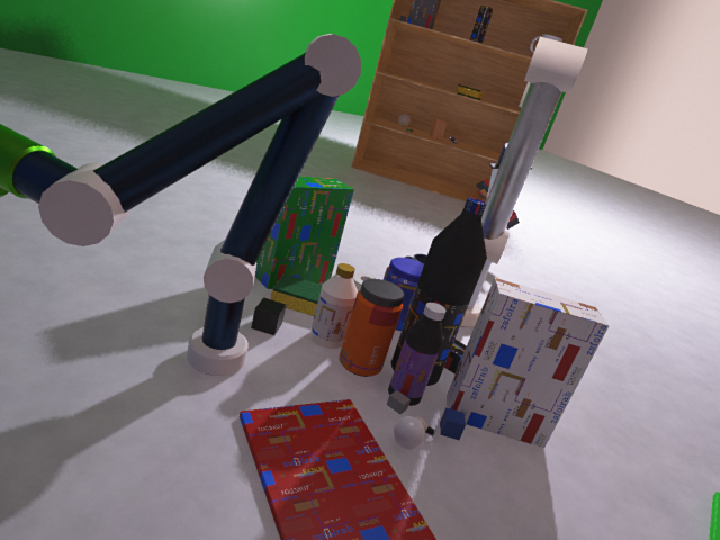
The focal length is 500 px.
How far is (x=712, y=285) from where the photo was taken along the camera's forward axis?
77.12 inches

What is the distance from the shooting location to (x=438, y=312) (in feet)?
2.353

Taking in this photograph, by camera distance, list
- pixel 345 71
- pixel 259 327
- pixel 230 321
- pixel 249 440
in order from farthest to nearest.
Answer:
pixel 259 327 > pixel 230 321 > pixel 249 440 > pixel 345 71

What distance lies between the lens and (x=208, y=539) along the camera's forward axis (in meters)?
0.492

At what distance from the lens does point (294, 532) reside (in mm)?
512

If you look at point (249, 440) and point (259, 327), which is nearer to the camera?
point (249, 440)

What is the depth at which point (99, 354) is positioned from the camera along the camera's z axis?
0.692 metres

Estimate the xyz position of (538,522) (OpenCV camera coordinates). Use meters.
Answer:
(0.223, 0.315, 0.622)

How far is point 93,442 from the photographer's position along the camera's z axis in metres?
0.560

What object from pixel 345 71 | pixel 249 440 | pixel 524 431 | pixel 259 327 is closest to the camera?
pixel 345 71

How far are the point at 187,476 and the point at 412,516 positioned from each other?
0.257m

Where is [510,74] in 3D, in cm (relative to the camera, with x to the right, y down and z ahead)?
(66.2, -86.0, 219.5)

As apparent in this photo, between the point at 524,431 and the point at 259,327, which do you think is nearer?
the point at 524,431

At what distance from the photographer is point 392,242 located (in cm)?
143.6

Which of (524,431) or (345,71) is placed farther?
(524,431)

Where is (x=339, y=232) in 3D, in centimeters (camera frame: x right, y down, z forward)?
(-4.3, -7.9, 103.8)

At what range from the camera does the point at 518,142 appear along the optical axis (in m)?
0.878

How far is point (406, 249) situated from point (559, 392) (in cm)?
75.2

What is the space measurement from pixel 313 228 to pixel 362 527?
0.584m

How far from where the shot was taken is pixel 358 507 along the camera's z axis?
0.560 meters

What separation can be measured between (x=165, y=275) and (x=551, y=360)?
68.7cm

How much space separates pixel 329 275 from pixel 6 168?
66.7cm

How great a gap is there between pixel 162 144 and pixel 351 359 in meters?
0.437
